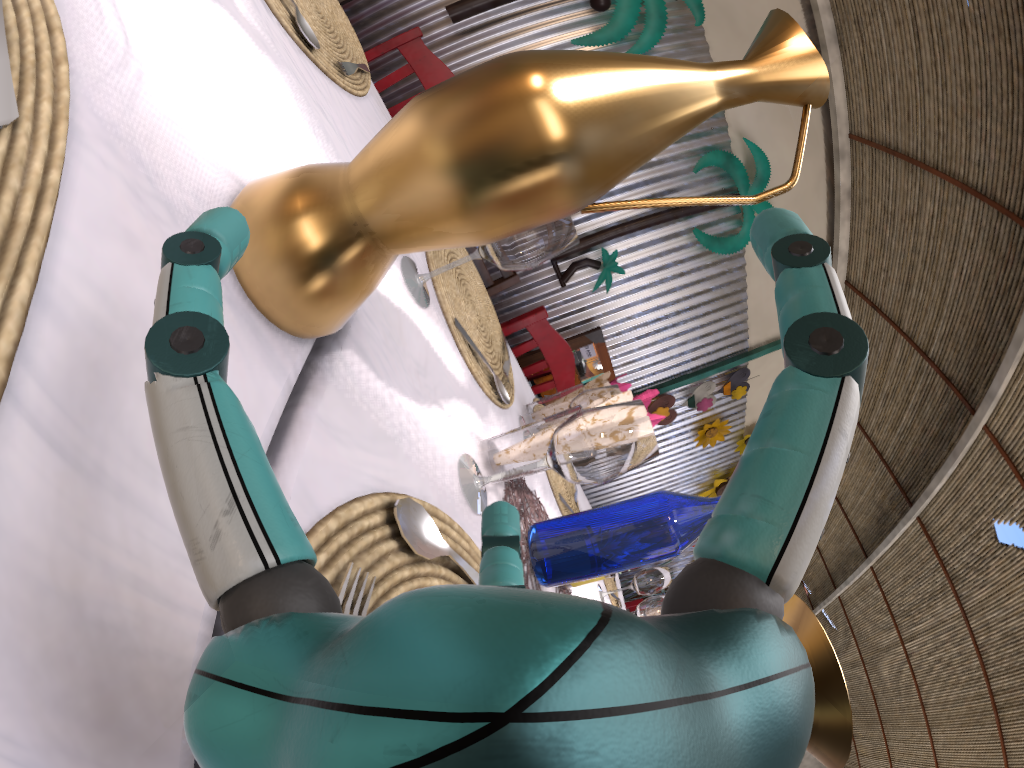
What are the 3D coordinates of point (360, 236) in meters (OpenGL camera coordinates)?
(-0.085, 0.082, -0.208)

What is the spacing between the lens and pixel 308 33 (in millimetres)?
326

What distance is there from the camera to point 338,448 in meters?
0.24

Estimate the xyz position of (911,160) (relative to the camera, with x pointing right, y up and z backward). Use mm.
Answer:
(1684, 942, -938)

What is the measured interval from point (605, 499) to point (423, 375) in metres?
3.13

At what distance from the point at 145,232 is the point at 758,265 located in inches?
95.07

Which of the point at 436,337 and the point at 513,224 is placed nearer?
the point at 513,224

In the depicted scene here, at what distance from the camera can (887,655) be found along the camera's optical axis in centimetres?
172.0

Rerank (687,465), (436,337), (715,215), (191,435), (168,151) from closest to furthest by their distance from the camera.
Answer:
(191,435), (168,151), (436,337), (715,215), (687,465)

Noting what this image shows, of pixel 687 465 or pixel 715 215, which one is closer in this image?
pixel 715 215

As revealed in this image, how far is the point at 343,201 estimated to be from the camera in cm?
19.7

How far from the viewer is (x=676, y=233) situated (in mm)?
1762

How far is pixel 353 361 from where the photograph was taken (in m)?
0.29

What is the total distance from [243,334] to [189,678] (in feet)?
0.56

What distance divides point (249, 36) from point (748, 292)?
2.40 m

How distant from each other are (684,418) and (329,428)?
9.011 feet

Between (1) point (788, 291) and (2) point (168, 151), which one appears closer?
(1) point (788, 291)

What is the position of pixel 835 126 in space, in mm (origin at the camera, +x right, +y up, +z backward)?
(1559, 1241, -1251)

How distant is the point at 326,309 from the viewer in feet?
0.74

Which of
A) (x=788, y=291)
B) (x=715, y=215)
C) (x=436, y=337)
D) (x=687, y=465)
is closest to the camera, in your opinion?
(x=788, y=291)

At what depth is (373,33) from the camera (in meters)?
1.10

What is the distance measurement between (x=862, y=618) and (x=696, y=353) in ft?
9.59

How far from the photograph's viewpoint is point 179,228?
0.15 m
